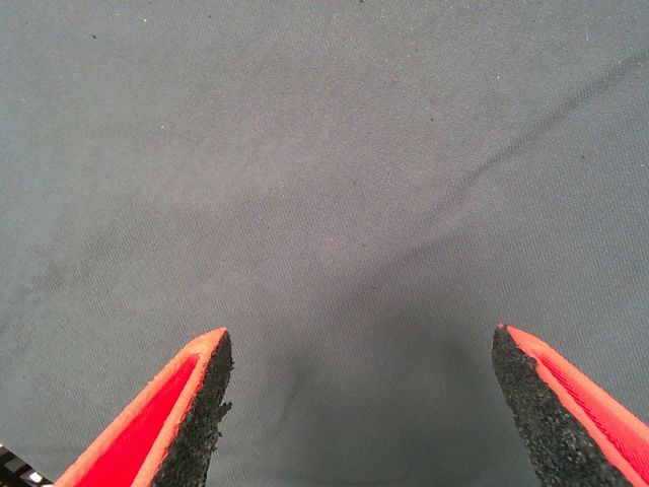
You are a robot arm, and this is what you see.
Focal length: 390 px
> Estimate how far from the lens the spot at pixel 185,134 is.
15.5 cm.
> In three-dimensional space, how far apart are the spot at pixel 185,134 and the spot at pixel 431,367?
13.5 cm.
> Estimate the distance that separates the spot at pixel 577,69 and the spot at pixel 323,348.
14.4 cm.
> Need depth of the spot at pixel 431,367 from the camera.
15.5 cm.
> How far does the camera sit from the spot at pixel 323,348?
15.8 cm.
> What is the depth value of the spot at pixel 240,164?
15.4 cm.
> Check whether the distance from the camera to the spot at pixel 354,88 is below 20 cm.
Yes.
